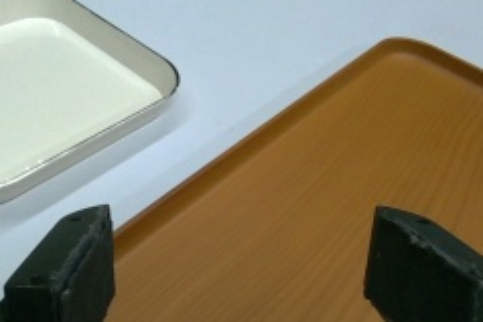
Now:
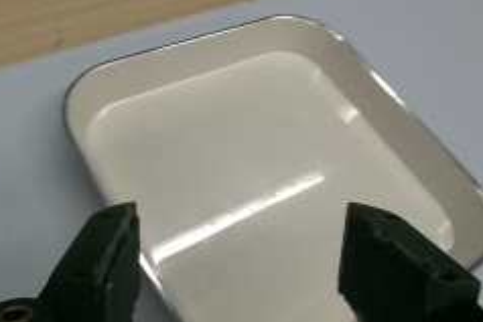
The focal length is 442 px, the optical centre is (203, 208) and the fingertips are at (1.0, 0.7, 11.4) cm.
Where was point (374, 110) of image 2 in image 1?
[103, 40]
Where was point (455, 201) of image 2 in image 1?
[161, 78]
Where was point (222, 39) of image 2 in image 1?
out of view
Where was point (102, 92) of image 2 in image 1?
out of view
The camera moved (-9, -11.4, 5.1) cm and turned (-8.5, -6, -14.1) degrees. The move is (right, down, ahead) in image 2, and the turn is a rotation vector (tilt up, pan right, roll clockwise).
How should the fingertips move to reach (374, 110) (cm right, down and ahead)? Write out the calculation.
Match in image 1: (103, 40)
Lens distortion: small
With the camera's turn undone = (103, 40) rotated by (8.5, 6, 14.1) degrees = (199, -52)
Disparity in x = 199 − 374 = -175 px
Pixels from centre = 199 − 203 = -4 px
Depth = (focal length × move right − pixels from centre × move ahead) ÷ disparity = (442 × (-9) − (-4) × 5.1) ÷ (-175) = (-3978 − (-20.4)) ÷ (-175) = -3957.6 ÷ (-175) = 22.6 cm
Right of the camera = (x − centre x) × depth ÷ focal length = (374 − 203) × 22.6 ÷ 442 = 8.7 cm
Down from the camera = (y − centre y) × depth ÷ focal length = (110 − 208) × 22.6 ÷ 442 = -5.0 cm
From the fingertips = (right, down, depth) − fingertips = (8.7, -5.0, 22.6) − (1.0, 0.7, 11.4) = (7.7, -5.7, 11.2) cm
Between the fingers? no
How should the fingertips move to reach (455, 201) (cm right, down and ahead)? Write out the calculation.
Match in image 1: (161, 78)
Lens distortion: small
With the camera's turn undone = (161, 78) rotated by (8.5, 6, 14.1) degrees = (249, 3)
Disparity in x = 249 − 455 = -206 px
Pixels from centre = 249 − 203 = 46 px
Depth = (focal length × move right − pixels from centre × move ahead) ÷ disparity = (442 × (-9) − 46 × 5.1) ÷ (-206) = (-3978 − 234.6) ÷ (-206) = -4212.6 ÷ (-206) = 20.4 cm
Right of the camera = (x − centre x) × depth ÷ focal length = (455 − 203) × 20.4 ÷ 442 = 11.6 cm
Down from the camera = (y − centre y) × depth ÷ focal length = (201 − 208) × 20.4 ÷ 442 = -0.3 cm
From the fingertips = (right, down, depth) − fingertips = (11.6, -0.3, 20.4) − (1.0, 0.7, 11.4) = (10.6, -1.0, 9.0) cm
Between the fingers? no
